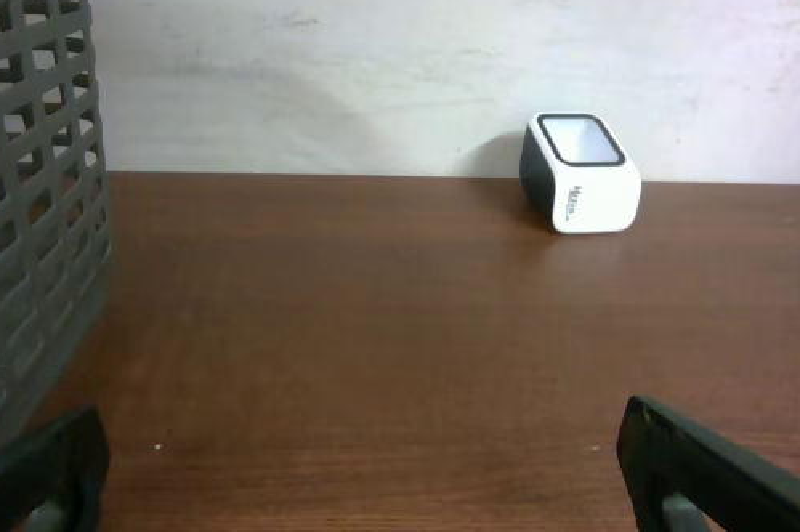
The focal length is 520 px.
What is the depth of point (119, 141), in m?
0.604
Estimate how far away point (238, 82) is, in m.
0.575
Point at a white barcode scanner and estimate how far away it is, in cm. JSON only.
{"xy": [582, 172], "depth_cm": 50.1}
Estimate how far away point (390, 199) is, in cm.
58.0
